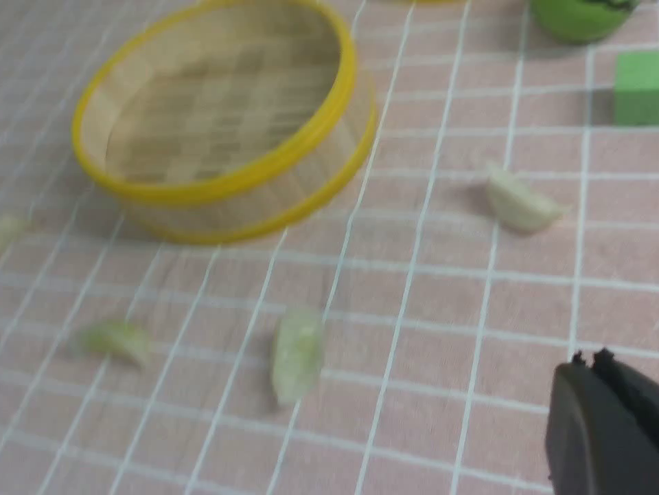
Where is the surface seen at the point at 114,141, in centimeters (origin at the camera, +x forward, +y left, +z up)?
(50.5, 17.1, 8.4)

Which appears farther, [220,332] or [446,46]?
[446,46]

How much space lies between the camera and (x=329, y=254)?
424 mm

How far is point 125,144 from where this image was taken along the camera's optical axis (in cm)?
50.2

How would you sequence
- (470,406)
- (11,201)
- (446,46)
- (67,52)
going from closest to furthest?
(470,406) < (446,46) < (11,201) < (67,52)

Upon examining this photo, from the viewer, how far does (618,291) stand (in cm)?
34.5

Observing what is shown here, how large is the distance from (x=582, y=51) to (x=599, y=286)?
0.198 metres

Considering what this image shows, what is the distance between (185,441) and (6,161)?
1.239 ft

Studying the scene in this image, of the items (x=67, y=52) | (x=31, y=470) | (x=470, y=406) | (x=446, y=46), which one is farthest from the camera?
(x=67, y=52)

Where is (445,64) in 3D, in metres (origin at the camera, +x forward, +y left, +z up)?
(0.493, -0.092, 0.144)

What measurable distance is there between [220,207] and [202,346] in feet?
0.306

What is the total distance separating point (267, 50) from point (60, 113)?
0.791 feet

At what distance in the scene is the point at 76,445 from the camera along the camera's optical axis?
1.331 ft

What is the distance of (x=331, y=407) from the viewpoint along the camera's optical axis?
363 mm

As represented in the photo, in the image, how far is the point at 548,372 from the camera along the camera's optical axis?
333mm

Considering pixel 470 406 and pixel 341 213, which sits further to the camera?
pixel 341 213

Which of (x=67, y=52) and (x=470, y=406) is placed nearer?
(x=470, y=406)

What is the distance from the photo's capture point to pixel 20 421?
43.1 centimetres

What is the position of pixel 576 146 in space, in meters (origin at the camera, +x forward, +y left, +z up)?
(0.408, -0.162, 0.067)

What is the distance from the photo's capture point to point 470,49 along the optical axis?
0.493 m

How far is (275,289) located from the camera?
1.387ft

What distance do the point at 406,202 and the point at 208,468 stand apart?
0.212 meters

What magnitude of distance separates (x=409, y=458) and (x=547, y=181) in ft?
0.642
